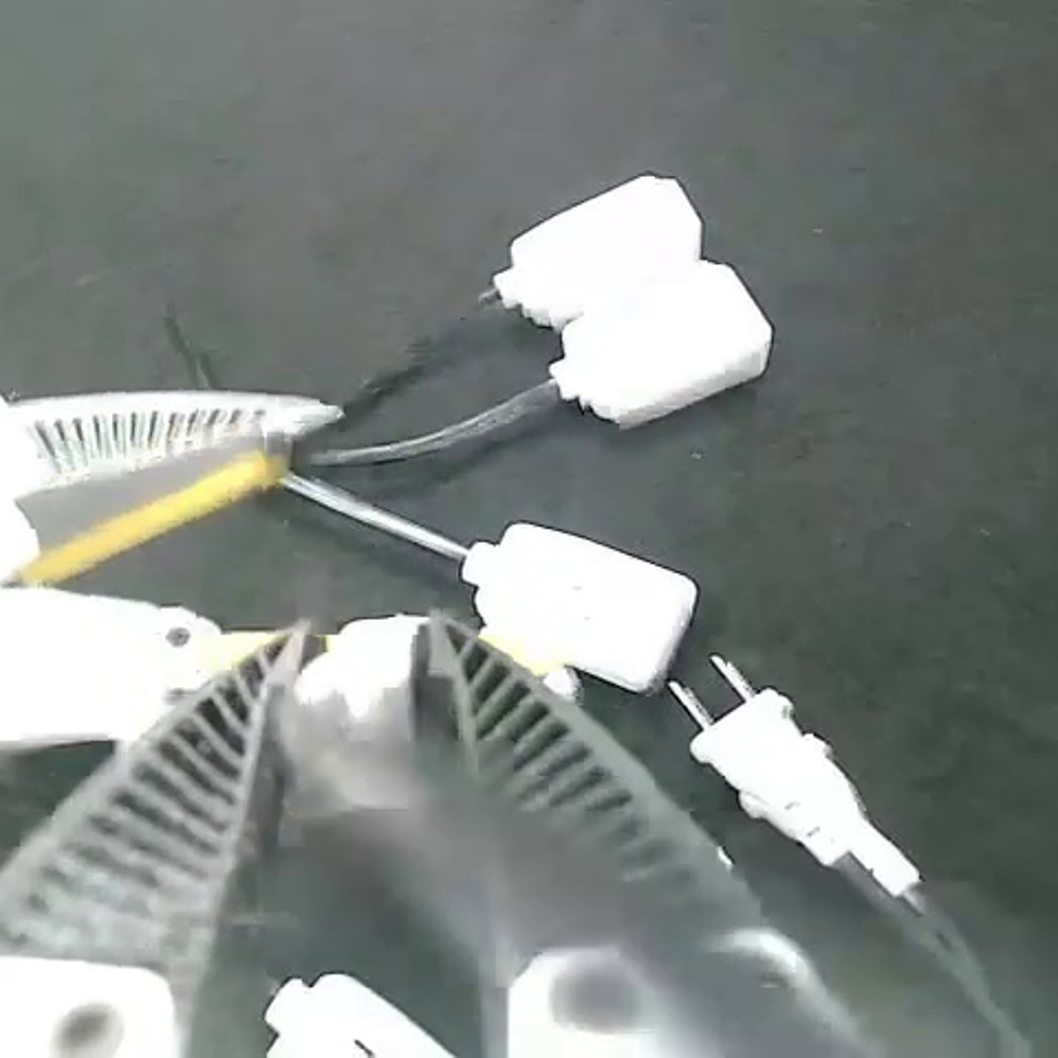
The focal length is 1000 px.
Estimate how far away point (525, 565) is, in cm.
26.4
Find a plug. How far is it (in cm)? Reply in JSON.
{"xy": [774, 772], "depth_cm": 23.3}
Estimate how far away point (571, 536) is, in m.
0.284
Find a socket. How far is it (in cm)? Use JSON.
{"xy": [580, 602], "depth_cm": 25.6}
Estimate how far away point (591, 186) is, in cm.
33.4
